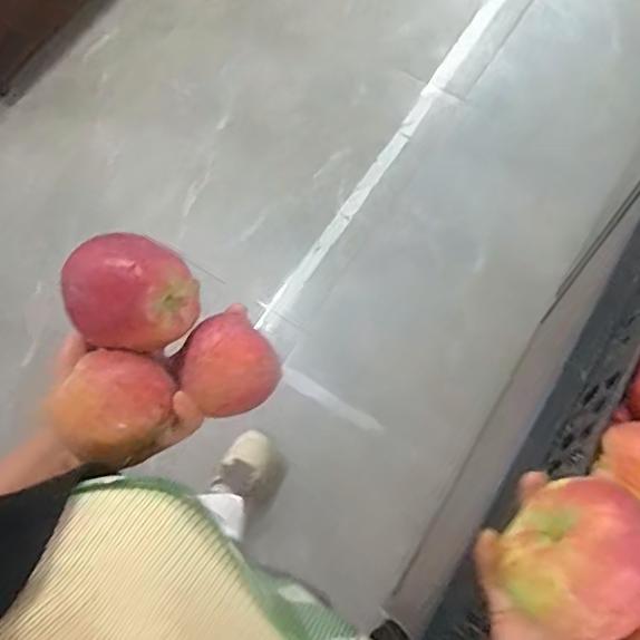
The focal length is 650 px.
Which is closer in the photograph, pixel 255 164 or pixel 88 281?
pixel 88 281

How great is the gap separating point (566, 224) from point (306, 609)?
1.343 metres

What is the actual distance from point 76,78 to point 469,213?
3.738ft

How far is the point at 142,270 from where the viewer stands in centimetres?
41.7

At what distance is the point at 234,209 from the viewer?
1.646 meters

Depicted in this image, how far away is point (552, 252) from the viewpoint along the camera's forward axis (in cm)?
149.8

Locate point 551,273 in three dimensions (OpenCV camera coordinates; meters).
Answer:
(0.523, -0.105, 1.478)

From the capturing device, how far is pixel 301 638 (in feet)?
1.036

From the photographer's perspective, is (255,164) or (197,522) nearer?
(197,522)

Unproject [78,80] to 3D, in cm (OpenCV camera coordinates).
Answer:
(-66.9, -66.2, 181.1)

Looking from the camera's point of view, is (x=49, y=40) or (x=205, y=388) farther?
(x=49, y=40)

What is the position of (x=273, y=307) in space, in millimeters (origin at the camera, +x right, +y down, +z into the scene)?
(-112, -31, 1589)

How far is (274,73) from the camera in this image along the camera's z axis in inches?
70.80

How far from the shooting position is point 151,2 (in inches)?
72.84

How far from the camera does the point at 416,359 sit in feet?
5.012

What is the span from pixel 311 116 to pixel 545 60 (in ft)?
2.073

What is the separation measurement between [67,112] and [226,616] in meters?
1.766

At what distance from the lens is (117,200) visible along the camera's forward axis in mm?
1680

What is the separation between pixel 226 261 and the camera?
1558mm

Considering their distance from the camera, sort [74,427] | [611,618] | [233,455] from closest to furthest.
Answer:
1. [611,618]
2. [74,427]
3. [233,455]

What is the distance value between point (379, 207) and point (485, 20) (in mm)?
709

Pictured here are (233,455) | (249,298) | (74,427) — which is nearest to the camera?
(74,427)

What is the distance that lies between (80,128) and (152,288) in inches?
60.52
